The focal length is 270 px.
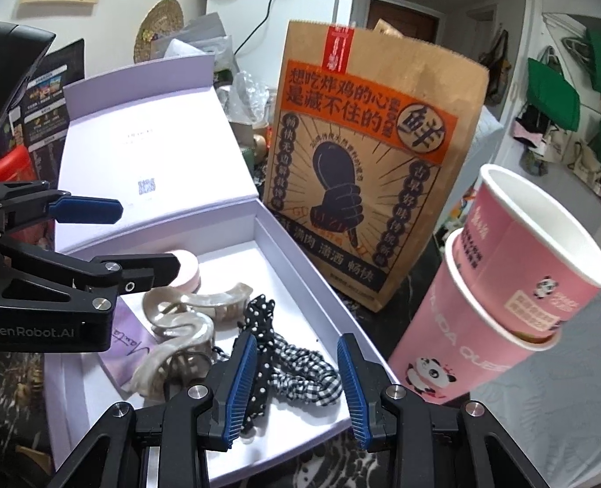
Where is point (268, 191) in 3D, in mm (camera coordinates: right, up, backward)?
(-31, 53, -264)

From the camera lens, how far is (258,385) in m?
0.157

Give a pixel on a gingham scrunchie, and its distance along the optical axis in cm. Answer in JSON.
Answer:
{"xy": [307, 377], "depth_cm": 17.3}

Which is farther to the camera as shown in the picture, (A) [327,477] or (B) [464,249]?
(A) [327,477]

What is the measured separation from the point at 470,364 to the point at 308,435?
121mm

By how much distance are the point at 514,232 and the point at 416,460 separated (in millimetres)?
84

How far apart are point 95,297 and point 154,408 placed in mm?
46

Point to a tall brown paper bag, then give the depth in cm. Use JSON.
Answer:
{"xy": [360, 166], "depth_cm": 19.9}

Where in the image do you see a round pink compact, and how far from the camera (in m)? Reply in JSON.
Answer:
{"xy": [190, 272], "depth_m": 0.235}

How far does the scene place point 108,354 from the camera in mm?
163

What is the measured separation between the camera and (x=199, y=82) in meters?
0.329

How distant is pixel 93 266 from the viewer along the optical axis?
3.60 inches

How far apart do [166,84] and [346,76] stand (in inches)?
11.12

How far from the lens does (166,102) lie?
30.3 centimetres

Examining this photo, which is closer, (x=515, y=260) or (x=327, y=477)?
(x=515, y=260)

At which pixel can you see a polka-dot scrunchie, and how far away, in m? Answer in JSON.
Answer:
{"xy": [261, 320], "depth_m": 0.183}

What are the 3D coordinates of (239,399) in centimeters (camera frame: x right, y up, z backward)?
(-2.0, -5.2, -7.8)

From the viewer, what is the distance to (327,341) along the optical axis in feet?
0.683

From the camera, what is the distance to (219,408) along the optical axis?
0.221 feet

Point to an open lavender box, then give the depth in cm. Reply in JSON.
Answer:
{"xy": [298, 316], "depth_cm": 23.7}

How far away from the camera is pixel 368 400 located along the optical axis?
0.071 meters

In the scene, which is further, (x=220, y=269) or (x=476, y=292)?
(x=220, y=269)
